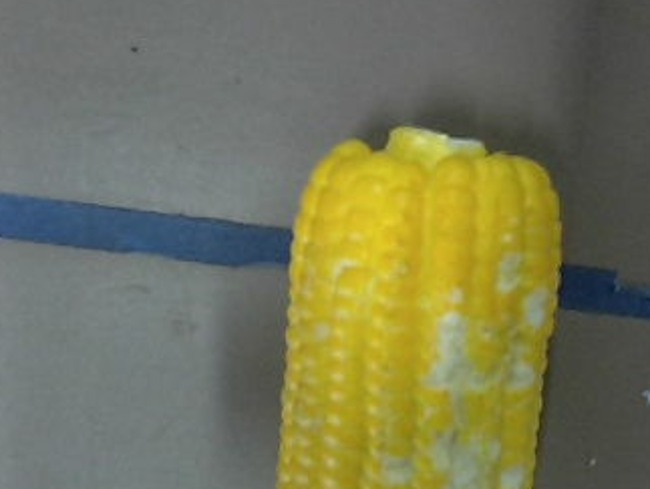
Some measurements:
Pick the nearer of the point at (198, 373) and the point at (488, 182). The point at (488, 182)
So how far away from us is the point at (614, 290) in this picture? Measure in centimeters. Approx. 20.4 centimeters
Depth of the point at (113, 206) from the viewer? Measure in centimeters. Approx. 20.9 centimeters
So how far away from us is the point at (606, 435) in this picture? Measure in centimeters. Approx. 20.9 centimeters
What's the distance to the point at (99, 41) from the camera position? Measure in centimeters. Approx. 20.4 centimeters
